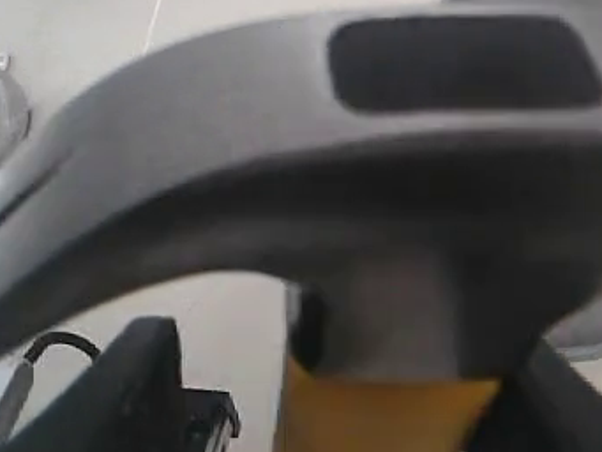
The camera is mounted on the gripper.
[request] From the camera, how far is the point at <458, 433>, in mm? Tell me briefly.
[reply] The range from the camera to the point at <458, 433> is 107 millimeters.
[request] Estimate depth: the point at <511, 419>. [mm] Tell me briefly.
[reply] The z-distance from the camera to the point at <511, 419> is 99 millimeters.
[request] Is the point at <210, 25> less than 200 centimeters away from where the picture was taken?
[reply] Yes
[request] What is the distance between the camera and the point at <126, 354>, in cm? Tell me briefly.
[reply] Measured from the camera, the point at <126, 354> is 10.5 centimeters away.
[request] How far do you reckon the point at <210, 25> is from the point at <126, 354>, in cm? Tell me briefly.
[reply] The estimated distance from the point at <126, 354> to the point at <210, 25> is 64.2 centimeters.
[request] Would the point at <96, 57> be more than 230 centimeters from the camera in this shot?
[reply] No
